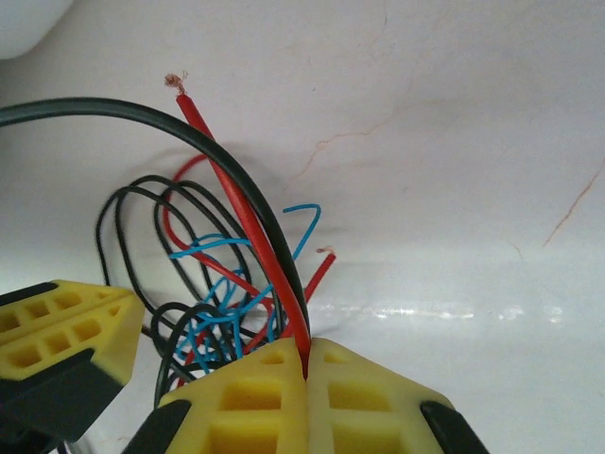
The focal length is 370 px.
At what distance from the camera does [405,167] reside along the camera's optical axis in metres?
0.160

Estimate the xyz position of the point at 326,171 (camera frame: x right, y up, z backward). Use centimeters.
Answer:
(1.2, 2.5, -17.0)

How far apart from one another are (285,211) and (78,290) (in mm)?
108

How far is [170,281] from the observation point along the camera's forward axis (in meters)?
0.217

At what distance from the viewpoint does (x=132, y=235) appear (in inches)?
8.50

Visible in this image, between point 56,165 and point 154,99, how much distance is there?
83 mm

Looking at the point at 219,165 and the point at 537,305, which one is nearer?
the point at 219,165

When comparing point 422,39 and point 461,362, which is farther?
point 461,362

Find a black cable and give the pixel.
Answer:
(143, 115)

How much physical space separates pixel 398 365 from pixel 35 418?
6.28 inches

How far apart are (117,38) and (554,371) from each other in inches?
10.20

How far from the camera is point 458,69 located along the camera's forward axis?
0.143m

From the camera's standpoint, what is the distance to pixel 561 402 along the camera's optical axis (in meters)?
0.169

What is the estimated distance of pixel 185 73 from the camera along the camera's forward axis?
0.177m

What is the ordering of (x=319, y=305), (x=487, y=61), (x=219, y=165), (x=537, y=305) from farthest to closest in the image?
(x=319, y=305)
(x=537, y=305)
(x=487, y=61)
(x=219, y=165)

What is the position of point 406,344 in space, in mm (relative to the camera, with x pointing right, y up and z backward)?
(53, -58, -183)

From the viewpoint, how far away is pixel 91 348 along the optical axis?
15.4cm

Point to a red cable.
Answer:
(241, 218)

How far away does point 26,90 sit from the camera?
0.208 m
